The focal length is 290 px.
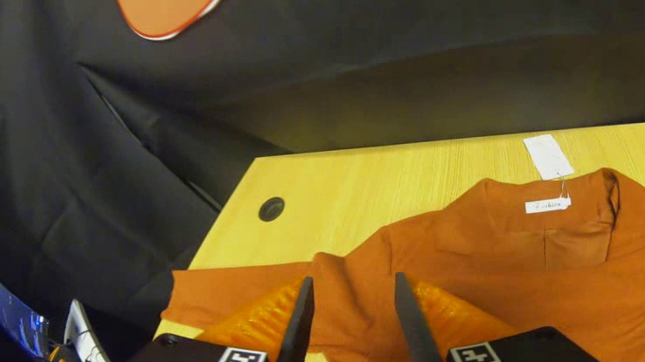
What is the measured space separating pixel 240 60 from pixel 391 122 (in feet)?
0.767

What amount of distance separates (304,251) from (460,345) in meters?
0.321

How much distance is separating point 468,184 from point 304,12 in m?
0.314

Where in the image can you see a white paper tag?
(547,155)

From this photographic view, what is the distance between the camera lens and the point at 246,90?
1.234ft

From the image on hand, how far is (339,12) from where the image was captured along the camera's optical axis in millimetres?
255

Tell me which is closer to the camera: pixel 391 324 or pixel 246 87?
pixel 391 324

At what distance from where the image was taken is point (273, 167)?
0.549 meters

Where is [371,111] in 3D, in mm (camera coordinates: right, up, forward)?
(68, 110, 376)

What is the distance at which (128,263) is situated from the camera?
74.3 cm

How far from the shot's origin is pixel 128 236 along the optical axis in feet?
2.250

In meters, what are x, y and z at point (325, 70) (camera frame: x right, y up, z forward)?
(0.001, 0.157, 0.328)

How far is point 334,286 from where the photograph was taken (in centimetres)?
30.8

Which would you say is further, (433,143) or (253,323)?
(433,143)

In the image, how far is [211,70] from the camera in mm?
347

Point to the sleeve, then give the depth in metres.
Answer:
[218, 293], 0.387 metres

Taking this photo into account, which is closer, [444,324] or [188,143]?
[444,324]

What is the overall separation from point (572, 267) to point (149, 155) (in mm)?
726

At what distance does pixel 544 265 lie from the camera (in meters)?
0.200
